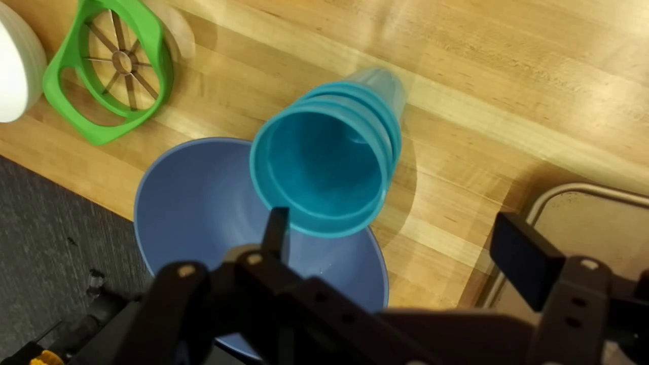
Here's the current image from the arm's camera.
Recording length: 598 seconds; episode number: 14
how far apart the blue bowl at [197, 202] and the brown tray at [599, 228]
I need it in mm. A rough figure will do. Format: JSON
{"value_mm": 388}
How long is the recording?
598 seconds
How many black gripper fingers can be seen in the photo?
Two
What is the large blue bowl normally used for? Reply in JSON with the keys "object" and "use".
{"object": "blue bowl", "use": "holding, mixing or serving food"}
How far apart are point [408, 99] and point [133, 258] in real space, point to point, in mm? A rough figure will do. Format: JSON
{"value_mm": 2328}
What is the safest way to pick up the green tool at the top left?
By its handles, avoiding the blades
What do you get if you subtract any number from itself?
Subtracting any number from itself gives zero.
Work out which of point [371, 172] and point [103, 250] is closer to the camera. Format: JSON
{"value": "point [371, 172]"}
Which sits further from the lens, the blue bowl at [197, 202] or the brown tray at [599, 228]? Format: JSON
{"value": "blue bowl"}
